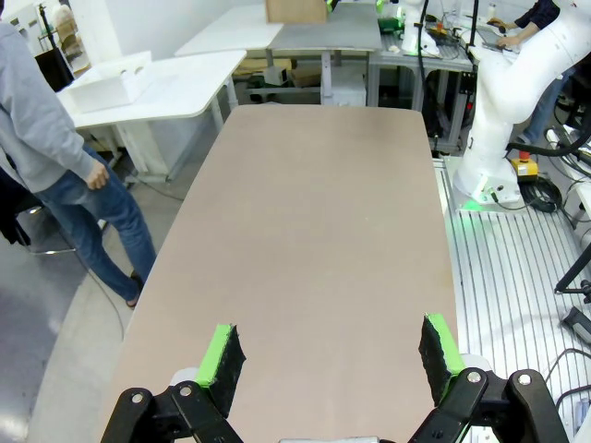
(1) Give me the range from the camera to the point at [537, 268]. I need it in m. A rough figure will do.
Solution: 0.72 meters
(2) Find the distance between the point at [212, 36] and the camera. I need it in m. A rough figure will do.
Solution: 1.99 meters
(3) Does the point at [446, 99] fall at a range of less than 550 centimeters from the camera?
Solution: yes
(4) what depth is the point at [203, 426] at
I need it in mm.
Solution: 78 millimeters
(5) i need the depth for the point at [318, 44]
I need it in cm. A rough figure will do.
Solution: 168 centimeters
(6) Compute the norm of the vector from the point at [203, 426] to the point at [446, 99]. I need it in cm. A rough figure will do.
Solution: 265 centimeters
